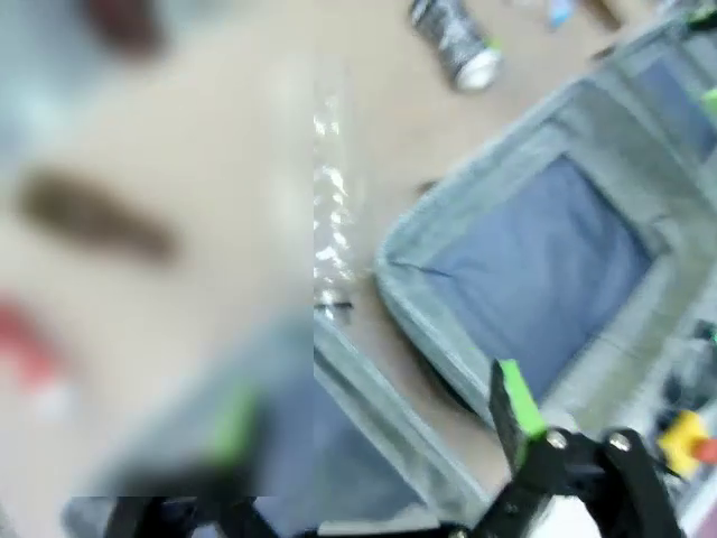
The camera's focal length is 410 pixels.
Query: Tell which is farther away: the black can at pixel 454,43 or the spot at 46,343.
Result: black can at pixel 454,43
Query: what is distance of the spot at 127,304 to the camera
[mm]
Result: 328
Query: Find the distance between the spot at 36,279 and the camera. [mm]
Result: 322
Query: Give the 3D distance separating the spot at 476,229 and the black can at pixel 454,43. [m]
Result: 0.199
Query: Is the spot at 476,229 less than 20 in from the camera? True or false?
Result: true
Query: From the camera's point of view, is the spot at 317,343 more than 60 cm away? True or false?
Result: false
